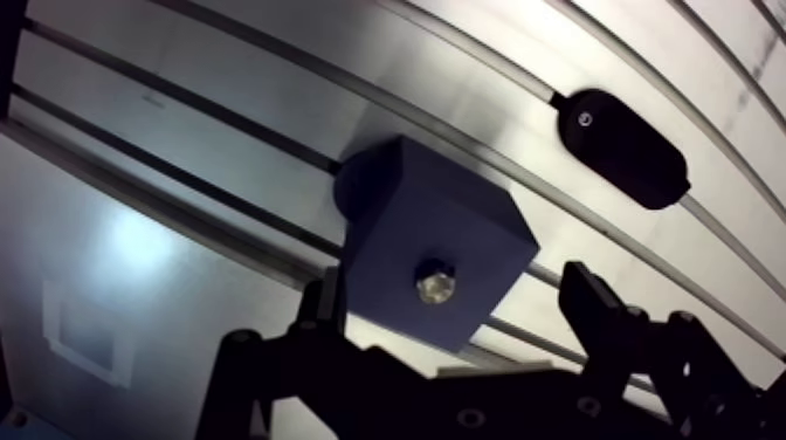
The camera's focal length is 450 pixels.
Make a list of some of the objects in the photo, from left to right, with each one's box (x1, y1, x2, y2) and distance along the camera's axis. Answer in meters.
dark blue box: [335, 137, 539, 351], 0.194 m
black oval plastic device: [558, 89, 690, 209], 0.232 m

